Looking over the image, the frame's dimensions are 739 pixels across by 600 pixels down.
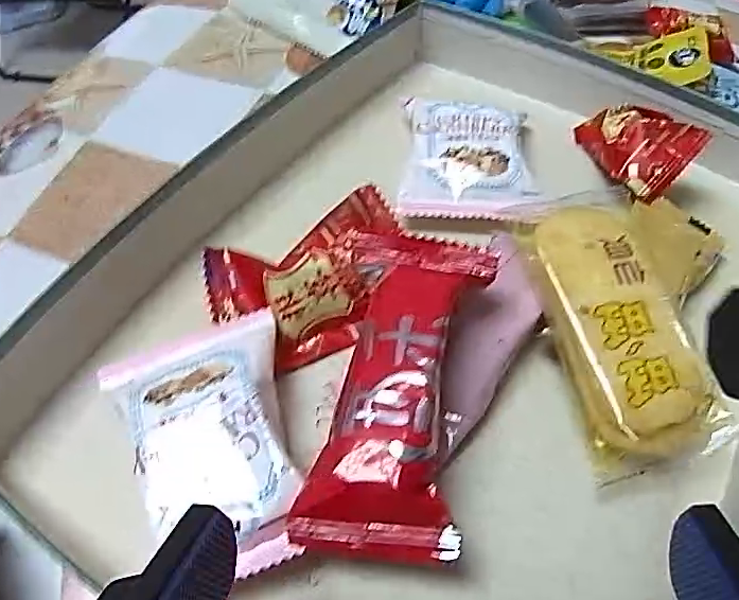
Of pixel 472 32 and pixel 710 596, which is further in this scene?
pixel 472 32

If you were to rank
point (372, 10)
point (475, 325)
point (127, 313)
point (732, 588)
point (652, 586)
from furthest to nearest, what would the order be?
point (372, 10) > point (127, 313) > point (475, 325) > point (652, 586) > point (732, 588)

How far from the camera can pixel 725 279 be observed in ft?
0.747

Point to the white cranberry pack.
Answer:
(209,425)

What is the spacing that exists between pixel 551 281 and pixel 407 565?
0.299 feet

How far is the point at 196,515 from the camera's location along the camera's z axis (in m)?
0.105

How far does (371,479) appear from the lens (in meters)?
0.143

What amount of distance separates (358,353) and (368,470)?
0.031 m

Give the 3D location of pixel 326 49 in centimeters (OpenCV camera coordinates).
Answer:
(-2.6, -13.4, 33.0)

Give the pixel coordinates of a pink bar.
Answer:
(495,324)

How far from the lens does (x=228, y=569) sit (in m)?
0.108

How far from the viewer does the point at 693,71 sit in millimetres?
285

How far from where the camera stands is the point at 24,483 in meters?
0.175

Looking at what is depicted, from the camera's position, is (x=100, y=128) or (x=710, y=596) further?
(x=100, y=128)

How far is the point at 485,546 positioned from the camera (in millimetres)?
162

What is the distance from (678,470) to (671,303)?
0.051m

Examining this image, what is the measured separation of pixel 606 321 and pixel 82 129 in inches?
9.66

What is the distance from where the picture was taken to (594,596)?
153 mm

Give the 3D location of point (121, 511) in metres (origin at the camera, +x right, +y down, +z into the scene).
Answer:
(-0.072, 0.058, 0.169)

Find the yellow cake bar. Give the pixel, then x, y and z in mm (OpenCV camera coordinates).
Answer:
(622, 346), at (71, 13, 173)

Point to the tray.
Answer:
(172, 176)

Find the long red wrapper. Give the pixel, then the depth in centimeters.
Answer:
(389,409), 14.9 centimeters
